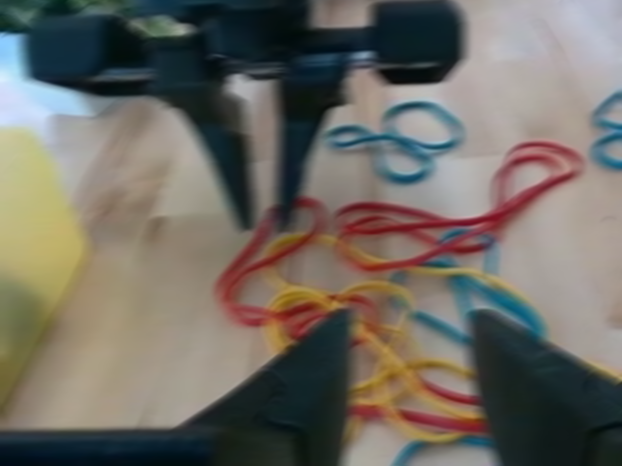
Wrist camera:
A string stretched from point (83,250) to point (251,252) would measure 4 in.
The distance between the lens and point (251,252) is 10 in.
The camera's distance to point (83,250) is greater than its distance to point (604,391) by 8 in.
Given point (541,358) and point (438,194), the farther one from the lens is point (438,194).
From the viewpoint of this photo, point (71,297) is 10 in away.
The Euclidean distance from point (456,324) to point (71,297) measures 7 in.
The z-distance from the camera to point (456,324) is 8 in.
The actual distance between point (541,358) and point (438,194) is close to 7 in.
